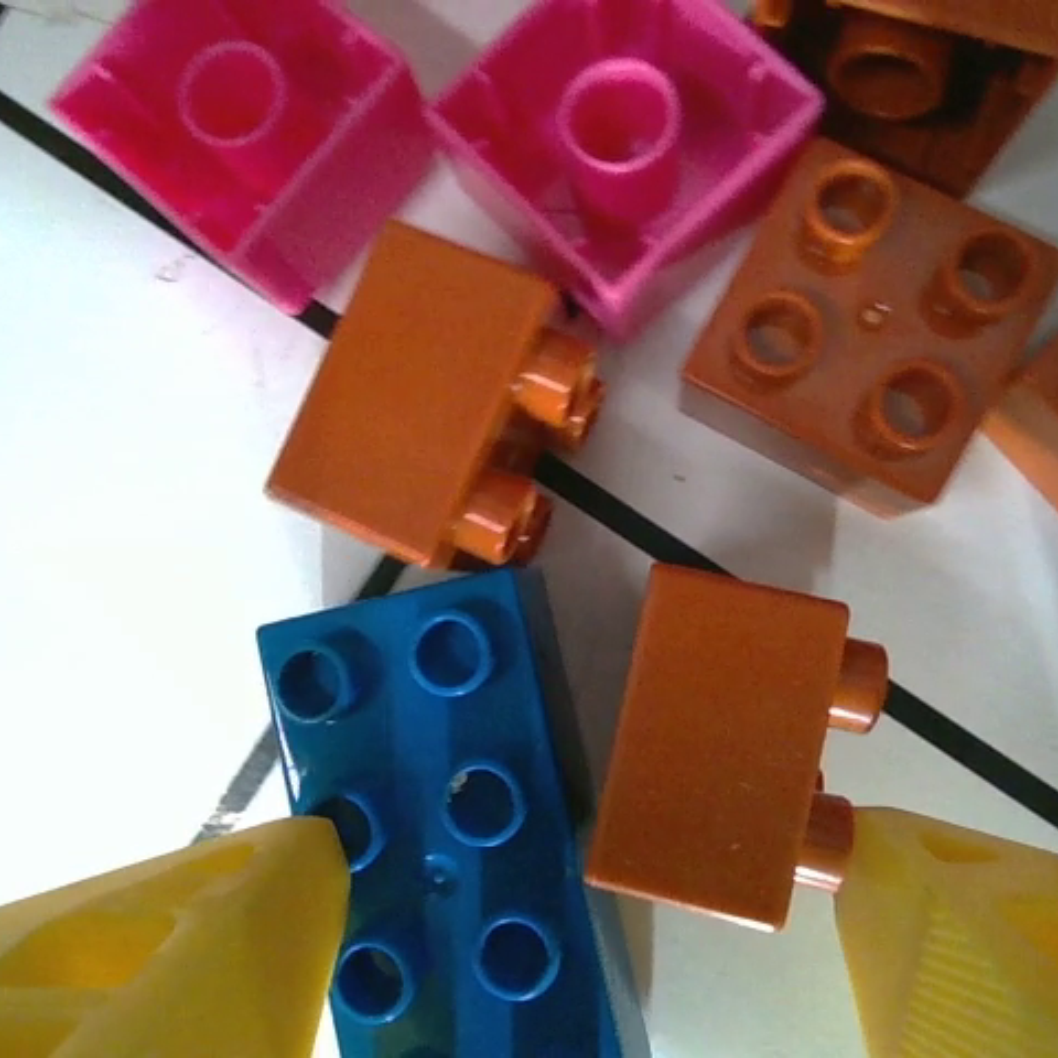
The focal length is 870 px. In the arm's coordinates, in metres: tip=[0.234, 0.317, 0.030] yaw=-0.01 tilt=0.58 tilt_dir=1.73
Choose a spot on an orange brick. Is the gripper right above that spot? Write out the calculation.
Orange brick: at (717, 739)
Going straight down, the gripper lands at: (581, 856)
Gap right in the image: about 0.015 m
Gap up in the image: about 0.014 m
Image right, in the arm's axes = (cos(yaw), sin(yaw)) = (cos(-0.01), sin(-0.01)) = (1.000, -0.010)
Image up, in the arm's axes = (-sin(yaw), cos(yaw)) = (0.010, 1.000)
Move = gap right * image right + gap up * image up = 0.015 * (1.000, -0.010) + 0.014 * (0.010, 1.000) = (0.015, 0.014) m
New position = tip + move = (0.234, 0.317) + (0.015, 0.014) = (0.249, 0.331) m
Length of the move = sqrt(0.015^2 + 0.014^2) = 0.021 m
Lined up (within 0.02 m)? 0.021 >= 0.02, so no
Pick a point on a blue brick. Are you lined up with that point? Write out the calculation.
Blue brick: at (441, 816)
Going straight down, the gripper lands at: (581, 856)
Gap right in the image: about -0.015 m
Gap up in the image: about 0.005 m
Image right, in the arm's axes = (cos(yaw), sin(yaw)) = (cos(-0.01), sin(-0.01)) = (1.000, -0.010)
Image up, in the arm's axes = (-sin(yaw), cos(yaw)) = (0.010, 1.000)
Move = gap right * image right + gap up * image up = -0.015 * (1.000, -0.010) + 0.005 * (0.010, 1.000) = (-0.015, 0.005) m
New position = tip + move = (0.234, 0.317) + (-0.015, 0.005) = (0.219, 0.322) m
Length of the move = sqrt((-0.015)^2 + 0.005^2) = 0.016 m
Lined up (within 0.02 m)? 0.016 < 0.02, so yes
